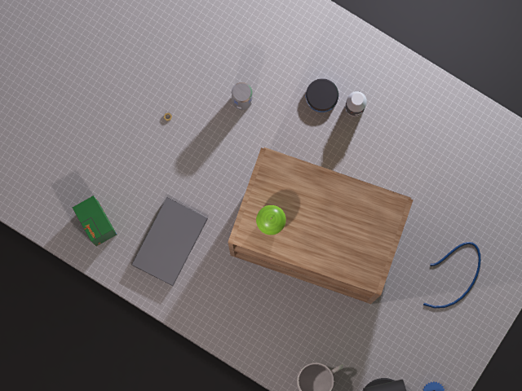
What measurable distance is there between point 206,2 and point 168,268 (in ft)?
2.313

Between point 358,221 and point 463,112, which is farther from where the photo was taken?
point 463,112

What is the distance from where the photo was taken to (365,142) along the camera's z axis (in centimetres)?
515.1

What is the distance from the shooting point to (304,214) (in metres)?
4.698

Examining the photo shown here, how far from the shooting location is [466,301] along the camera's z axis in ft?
16.760

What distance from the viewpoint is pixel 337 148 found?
5.149 m

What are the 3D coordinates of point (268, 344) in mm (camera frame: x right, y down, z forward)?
(20, 381, 5097)

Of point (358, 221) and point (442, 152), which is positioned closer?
point (358, 221)

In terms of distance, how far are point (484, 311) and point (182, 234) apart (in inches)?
31.52

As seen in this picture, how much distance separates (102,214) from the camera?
16.321 feet

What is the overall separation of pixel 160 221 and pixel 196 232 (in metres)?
0.099

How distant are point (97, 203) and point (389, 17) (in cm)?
149.9

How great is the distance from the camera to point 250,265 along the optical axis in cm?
511.8

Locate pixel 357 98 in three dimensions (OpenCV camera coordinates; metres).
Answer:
(0.244, -0.244, 5.025)

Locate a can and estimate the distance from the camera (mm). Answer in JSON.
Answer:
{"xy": [241, 95], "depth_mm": 5028}

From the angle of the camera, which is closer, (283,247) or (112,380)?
(283,247)

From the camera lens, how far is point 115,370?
599.6cm

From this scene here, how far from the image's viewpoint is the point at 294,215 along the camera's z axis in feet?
15.414
